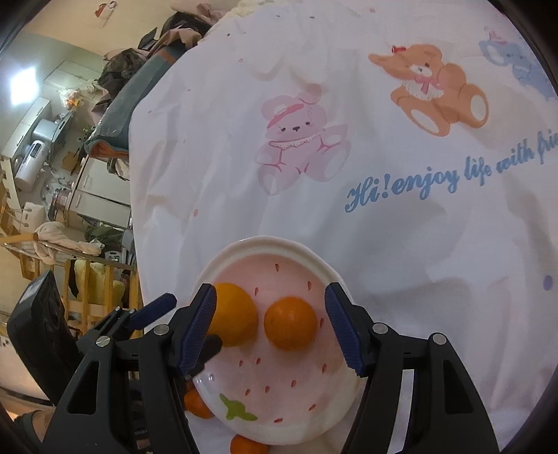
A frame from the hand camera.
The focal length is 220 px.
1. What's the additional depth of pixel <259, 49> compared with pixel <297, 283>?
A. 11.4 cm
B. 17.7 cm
A
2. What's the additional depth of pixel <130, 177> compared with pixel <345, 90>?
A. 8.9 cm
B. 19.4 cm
B
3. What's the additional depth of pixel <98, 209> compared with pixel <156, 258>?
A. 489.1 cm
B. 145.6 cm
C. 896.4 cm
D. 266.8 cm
B
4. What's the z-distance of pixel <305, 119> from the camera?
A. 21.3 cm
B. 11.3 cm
A
